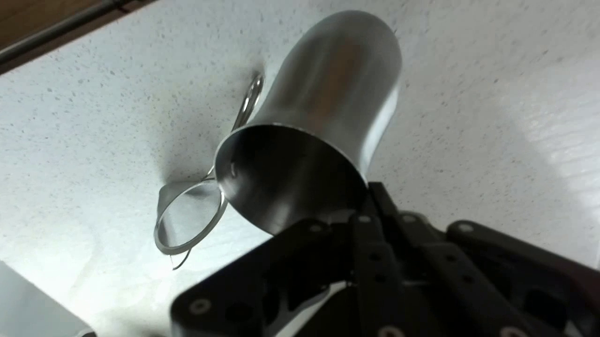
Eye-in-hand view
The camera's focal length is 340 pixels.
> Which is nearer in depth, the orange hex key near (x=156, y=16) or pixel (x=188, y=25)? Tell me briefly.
I can't tell, because I don't see any orange hex key.
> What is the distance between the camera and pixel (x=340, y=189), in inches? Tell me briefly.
Roughly 7.8 in.
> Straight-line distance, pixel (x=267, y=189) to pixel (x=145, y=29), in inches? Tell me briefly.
Around 8.5 in, point to point.
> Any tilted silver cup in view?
Yes.
